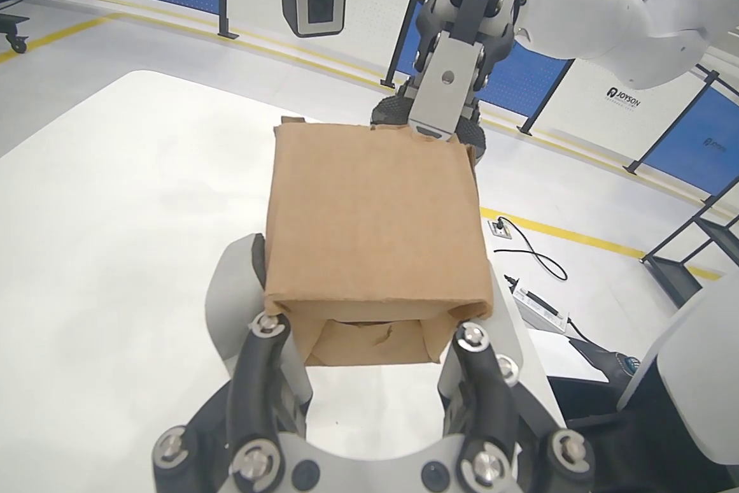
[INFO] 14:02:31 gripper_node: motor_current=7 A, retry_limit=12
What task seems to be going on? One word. Packaging
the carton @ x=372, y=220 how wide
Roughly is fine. 3 inches
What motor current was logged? The logged motor current was 7 A.
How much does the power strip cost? I can't tell its price from a photo.
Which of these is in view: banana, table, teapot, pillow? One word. Table
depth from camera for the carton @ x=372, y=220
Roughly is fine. 4 inches
